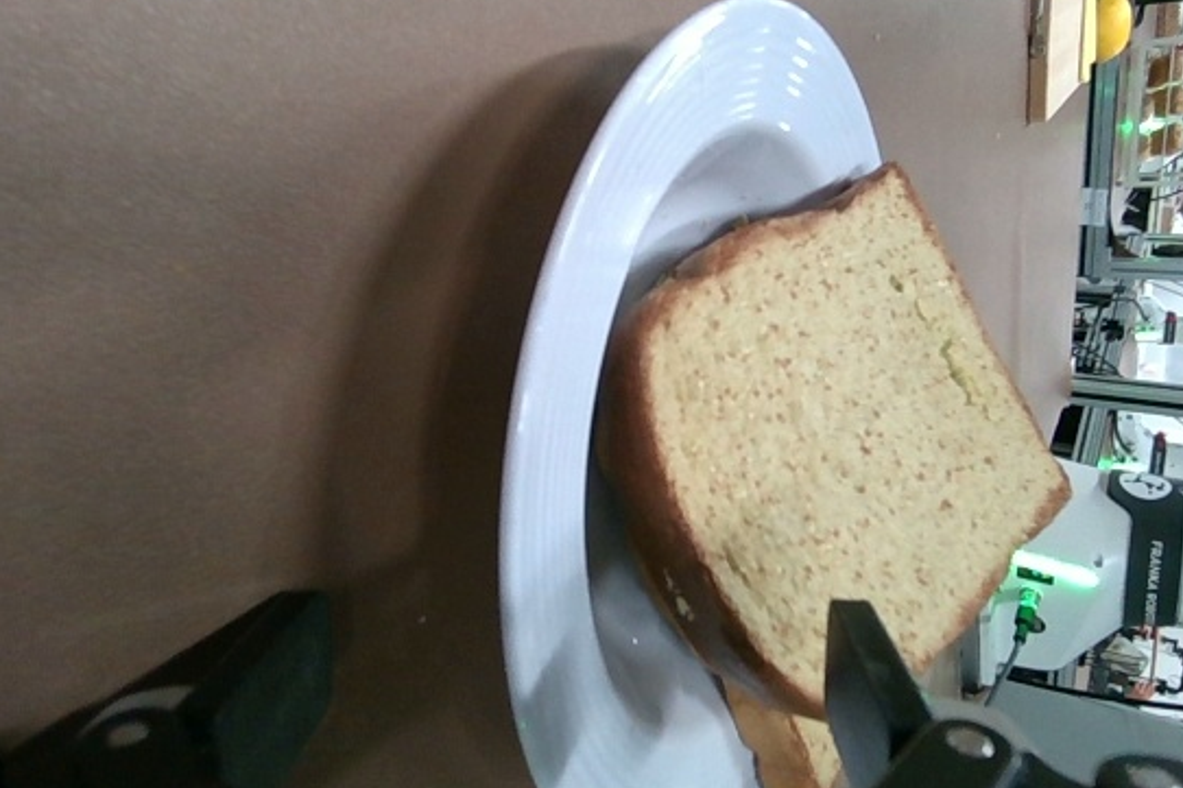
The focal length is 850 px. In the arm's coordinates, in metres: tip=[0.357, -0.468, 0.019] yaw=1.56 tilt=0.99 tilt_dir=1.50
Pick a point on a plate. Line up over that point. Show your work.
Plate: pixel (743, 118)
Where the gripper would land: (577, 645)
Offset right in the picture ~ 0.068 m
Offset up in the picture ~ 0.106 m
Picture right, in the arm's axes = (cos(yaw), sin(yaw)) = (cos(1.56), sin(1.56)) = (0.011, 1.000)
Picture up, in the arm's axes = (-sin(yaw), cos(yaw)) = (-1.000, 0.011)
Move = offset right * picture right + offset up * picture up = 0.068 * (0.011, 1.000) + 0.106 * (-1.000, 0.011) = (-0.105, 0.069) m
Target = tip + move = (0.357, -0.468) + (-0.105, 0.069) = (0.252, -0.399) m
Distance to move = sqrt((-0.105)**2 + 0.069**2) = 0.126 m
Already lined up (within 0.02 m)? 0.126 >= 0.02, so no
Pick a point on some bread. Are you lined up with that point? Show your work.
Bread: pixel (821, 435)
Where the gripper would land: (577, 645)
Offset right in the picture ~ 0.062 m
Offset up in the picture ~ 0.031 m
Picture right, in the arm's axes = (cos(yaw), sin(yaw)) = (cos(1.56), sin(1.56)) = (0.011, 1.000)
Picture up, in the arm's axes = (-sin(yaw), cos(yaw)) = (-1.000, 0.011)
Move = offset right * picture right + offset up * picture up = 0.062 * (0.011, 1.000) + 0.031 * (-1.000, 0.011) = (-0.030, 0.062) m
Target = tip + move = (0.357, -0.468) + (-0.030, 0.062) = (0.327, -0.406) m
Distance to move = sqrt((-0.030)**2 + 0.062**2) = 0.069 m
Lined up (within 0.02 m)? 0.069 >= 0.02, so no
